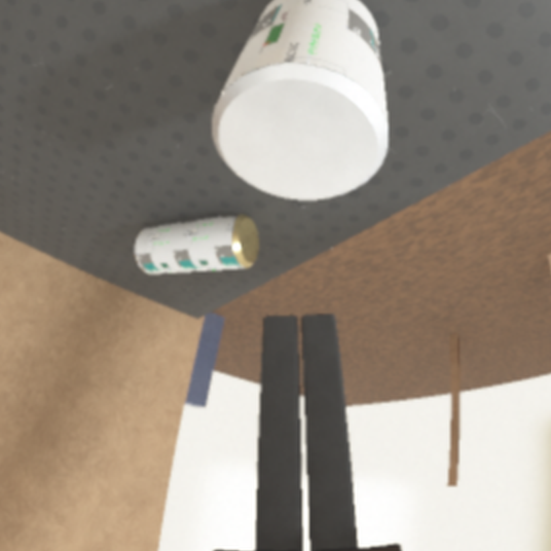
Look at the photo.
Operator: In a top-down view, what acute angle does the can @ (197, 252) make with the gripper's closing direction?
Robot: around 17°
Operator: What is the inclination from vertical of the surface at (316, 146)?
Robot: around 90°
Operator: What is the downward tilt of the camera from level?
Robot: around 28°
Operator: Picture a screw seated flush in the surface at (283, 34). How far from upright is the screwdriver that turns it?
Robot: around 90°
